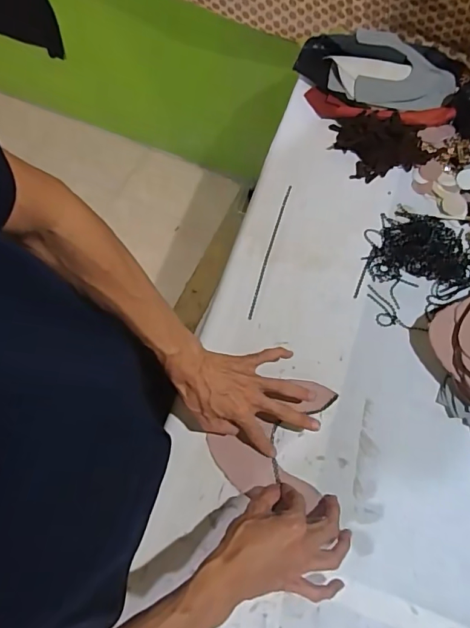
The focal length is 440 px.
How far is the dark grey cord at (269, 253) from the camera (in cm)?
69.4
